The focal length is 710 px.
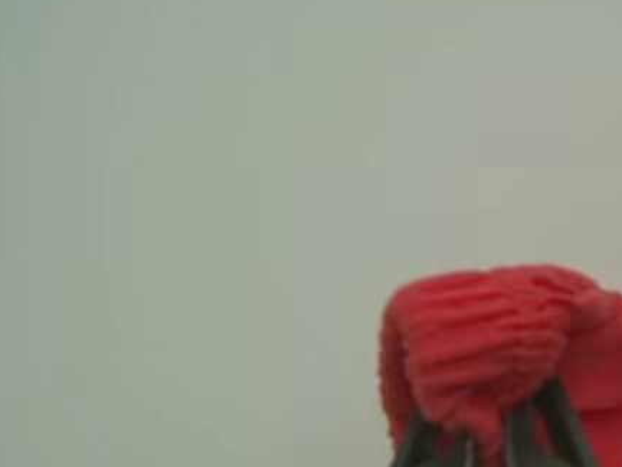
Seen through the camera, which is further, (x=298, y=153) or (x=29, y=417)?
(x=298, y=153)

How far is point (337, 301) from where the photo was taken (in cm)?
27.8

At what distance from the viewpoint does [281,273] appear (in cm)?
27.7

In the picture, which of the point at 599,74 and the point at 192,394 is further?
the point at 599,74

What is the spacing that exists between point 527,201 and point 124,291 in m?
0.19

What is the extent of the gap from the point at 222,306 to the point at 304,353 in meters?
0.04

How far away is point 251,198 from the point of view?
0.969 ft

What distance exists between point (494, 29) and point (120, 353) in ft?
0.73

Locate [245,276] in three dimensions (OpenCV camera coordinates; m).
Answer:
(-0.023, 0.016, 0.274)

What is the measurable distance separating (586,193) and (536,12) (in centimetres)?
9.4

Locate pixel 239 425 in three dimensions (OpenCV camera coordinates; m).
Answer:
(-0.026, 0.071, 0.268)

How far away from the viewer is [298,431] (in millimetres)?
271

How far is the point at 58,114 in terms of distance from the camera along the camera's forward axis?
308 millimetres

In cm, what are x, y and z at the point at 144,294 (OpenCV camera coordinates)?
(-5.7, 2.2, 26.5)

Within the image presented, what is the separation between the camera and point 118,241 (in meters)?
0.27

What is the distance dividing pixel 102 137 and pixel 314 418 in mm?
139

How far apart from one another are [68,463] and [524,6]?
0.922ft

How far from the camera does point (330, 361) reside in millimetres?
275

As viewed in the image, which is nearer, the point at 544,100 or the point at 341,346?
the point at 341,346

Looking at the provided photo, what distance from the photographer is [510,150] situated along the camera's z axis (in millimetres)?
340

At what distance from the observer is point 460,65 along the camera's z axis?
33.7cm
